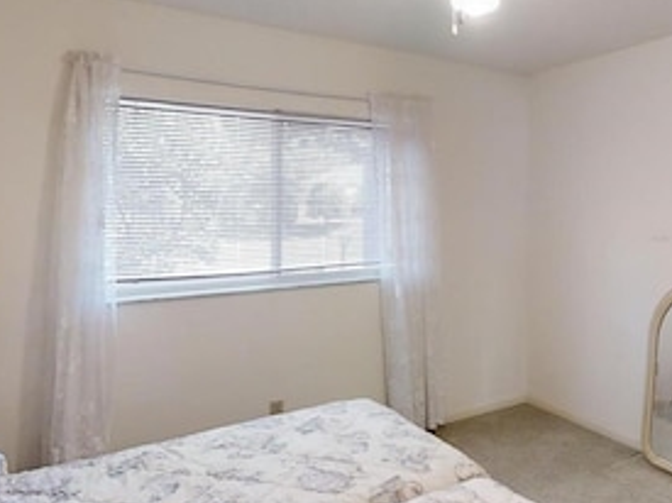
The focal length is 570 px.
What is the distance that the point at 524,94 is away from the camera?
391 cm

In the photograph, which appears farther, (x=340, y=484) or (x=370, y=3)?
(x=370, y=3)

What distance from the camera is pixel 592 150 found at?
3363 millimetres

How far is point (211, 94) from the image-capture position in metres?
3.15

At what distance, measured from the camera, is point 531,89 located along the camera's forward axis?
3897 millimetres

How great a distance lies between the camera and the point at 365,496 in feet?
5.58

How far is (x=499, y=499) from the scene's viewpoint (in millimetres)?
1568

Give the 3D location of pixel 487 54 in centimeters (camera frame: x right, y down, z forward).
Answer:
(97, -122, 348)

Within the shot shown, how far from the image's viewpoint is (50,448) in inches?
114

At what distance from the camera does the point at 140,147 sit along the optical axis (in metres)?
3.07

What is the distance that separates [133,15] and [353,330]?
193 cm

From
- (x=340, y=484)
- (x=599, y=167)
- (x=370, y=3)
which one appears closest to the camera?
(x=340, y=484)

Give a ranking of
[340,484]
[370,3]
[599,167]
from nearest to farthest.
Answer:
[340,484] → [370,3] → [599,167]

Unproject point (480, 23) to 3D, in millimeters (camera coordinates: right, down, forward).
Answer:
(775, -1187, 2916)

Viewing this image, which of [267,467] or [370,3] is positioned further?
[370,3]

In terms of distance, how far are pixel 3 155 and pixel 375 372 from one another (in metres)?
2.09

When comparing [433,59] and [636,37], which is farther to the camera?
[433,59]

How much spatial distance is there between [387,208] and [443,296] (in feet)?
2.33

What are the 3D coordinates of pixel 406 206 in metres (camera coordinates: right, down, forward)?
(0.47, -0.27, 3.47)

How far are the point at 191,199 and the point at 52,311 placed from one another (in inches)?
30.9

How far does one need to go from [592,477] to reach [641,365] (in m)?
0.74

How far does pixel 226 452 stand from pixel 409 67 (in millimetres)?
2493

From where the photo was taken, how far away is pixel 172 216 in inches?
124
